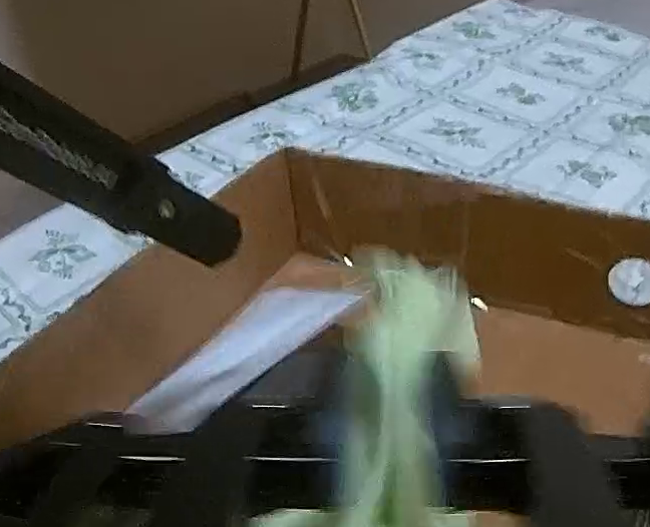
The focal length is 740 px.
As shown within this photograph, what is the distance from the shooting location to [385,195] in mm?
362

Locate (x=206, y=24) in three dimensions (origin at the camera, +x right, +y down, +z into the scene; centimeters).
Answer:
(-25.8, -50.3, 153.0)

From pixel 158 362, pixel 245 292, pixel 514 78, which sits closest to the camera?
pixel 158 362

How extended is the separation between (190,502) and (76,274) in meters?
0.366

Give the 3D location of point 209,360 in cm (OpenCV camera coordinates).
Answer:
(-5.4, 4.5, 34.4)

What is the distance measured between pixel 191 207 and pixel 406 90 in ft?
1.356

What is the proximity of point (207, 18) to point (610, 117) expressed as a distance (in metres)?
1.174

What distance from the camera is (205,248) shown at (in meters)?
0.206

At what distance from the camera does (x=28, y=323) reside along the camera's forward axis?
1.252 feet

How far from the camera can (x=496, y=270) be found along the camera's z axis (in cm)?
34.8

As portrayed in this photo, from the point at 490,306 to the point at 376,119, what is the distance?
0.227 meters

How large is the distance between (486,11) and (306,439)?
0.697 m

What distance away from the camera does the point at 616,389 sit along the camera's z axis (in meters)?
0.304

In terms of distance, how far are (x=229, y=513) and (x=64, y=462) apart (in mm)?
24

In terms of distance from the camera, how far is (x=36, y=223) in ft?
1.516

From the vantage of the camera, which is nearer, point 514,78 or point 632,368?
point 632,368

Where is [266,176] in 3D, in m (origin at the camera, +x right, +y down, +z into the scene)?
(-0.029, -0.043, 0.371)

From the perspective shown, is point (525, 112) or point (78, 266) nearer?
point (78, 266)

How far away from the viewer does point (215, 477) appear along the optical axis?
0.079 metres

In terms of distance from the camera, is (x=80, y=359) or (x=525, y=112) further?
(x=525, y=112)

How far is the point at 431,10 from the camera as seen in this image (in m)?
1.684

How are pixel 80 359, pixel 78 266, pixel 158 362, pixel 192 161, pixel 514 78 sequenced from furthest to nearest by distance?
1. pixel 514 78
2. pixel 192 161
3. pixel 78 266
4. pixel 158 362
5. pixel 80 359

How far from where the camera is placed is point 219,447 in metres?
0.087
